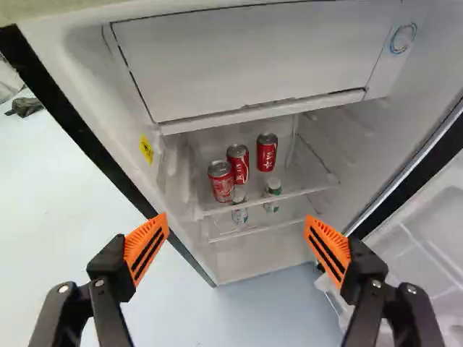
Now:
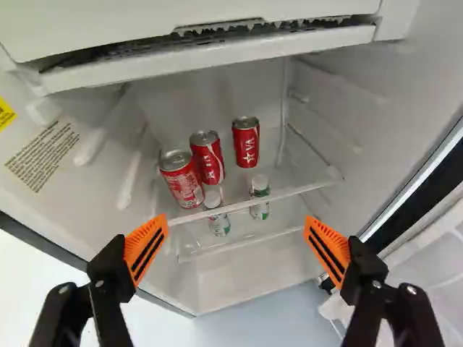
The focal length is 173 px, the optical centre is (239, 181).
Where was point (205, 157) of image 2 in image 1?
[237, 165]
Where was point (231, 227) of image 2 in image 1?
[249, 217]
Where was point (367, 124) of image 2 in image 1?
[358, 148]
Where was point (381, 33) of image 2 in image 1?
[368, 95]
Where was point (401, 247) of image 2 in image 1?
[372, 235]
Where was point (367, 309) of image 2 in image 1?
on the gripper
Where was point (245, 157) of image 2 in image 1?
[265, 164]
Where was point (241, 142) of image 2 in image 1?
[264, 153]
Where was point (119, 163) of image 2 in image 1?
[181, 170]
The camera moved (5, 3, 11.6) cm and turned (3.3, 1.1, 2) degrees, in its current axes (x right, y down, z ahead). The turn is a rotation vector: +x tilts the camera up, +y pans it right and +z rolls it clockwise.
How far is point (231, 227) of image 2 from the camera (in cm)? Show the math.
Match in image 1: (249, 217)
Lens distortion: small
Without the rotation = (249, 217) rotated by (-3.3, -1.1, -2) degrees = (247, 227)
Shift in x = 247 - 231 = 16 px
Pixels from centre = 247 - 239 = 8 px
Depth = (focal length * move right - pixels from centre * move ahead) / shift = (173 * 5 - 8 * 11.6) / 16 = (865 - 92.8) / 16 = 772.2 / 16 = 48.3 cm
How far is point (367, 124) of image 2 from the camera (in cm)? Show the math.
Match in image 1: (358, 148)
Lens distortion: small
Without the rotation = (358, 148) rotated by (-3.3, -1.1, -2) degrees = (351, 155)
Shift in y = 155 - 124 = 31 px
Pixels from centre = 155 - 181 = -26 px
Depth = (focal length * move down - pixels from centre * move ahead) / shift = (173 * 3 - (-26) * 11.6) / 31 = (519 - (-301.6)) / 31 = 820.6 / 31 = 26.5 cm
